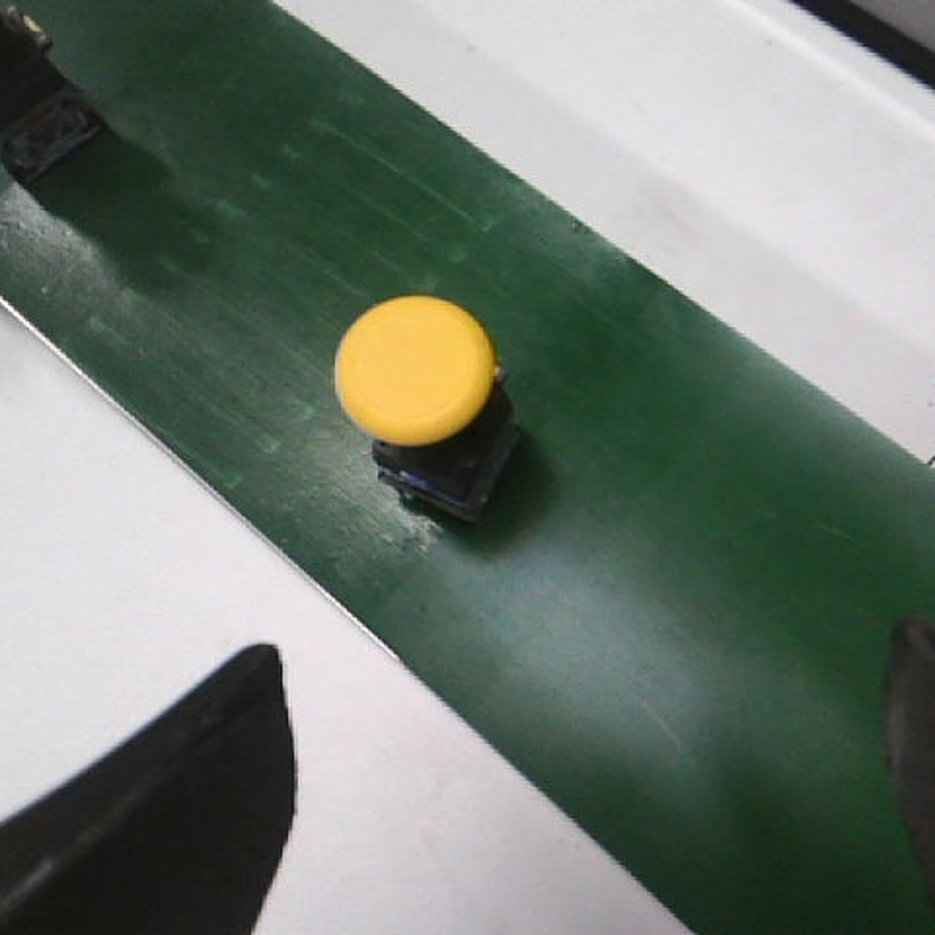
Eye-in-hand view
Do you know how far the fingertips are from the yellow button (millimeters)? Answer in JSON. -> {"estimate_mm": 128}
